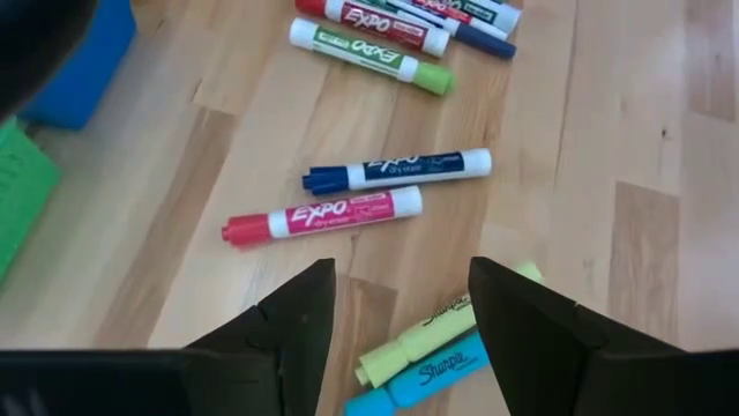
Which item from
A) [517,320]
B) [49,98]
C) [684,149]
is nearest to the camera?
[517,320]

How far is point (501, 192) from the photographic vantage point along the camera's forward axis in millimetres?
254

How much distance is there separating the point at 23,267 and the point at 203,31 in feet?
0.634

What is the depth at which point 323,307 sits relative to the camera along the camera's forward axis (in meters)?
0.088

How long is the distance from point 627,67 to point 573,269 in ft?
0.573

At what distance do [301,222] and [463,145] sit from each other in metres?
0.125

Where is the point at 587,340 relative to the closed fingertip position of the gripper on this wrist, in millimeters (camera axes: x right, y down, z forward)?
(25, 2, -48)

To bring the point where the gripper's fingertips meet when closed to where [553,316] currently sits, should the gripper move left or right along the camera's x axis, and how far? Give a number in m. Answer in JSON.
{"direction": "right", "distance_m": 0.024}

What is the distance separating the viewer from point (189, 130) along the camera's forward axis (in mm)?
252

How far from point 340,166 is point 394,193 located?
0.038 meters

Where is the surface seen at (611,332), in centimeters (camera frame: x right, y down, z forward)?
(4.1, 2.1, 6.4)

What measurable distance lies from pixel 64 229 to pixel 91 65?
0.340 ft

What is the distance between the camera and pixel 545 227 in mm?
248

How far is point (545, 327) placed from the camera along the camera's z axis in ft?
0.226

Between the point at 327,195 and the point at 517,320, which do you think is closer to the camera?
the point at 517,320

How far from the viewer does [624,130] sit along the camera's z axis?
27.5cm

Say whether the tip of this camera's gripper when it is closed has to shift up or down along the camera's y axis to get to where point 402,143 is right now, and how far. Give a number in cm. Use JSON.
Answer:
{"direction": "up", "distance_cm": 6.6}

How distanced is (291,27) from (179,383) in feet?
0.895

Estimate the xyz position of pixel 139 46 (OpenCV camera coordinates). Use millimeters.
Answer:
(-168, -119, 268)

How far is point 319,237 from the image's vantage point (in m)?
0.236

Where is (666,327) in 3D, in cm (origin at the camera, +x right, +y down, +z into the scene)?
(18.7, 7.3, 23.4)

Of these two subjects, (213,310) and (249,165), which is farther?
(249,165)

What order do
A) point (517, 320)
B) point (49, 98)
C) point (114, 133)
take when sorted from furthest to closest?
point (114, 133) → point (49, 98) → point (517, 320)

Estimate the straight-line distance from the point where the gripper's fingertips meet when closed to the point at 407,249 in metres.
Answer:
0.129

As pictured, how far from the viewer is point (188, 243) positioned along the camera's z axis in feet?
0.754

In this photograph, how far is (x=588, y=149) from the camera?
10.55 inches

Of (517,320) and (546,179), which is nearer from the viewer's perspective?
(517,320)
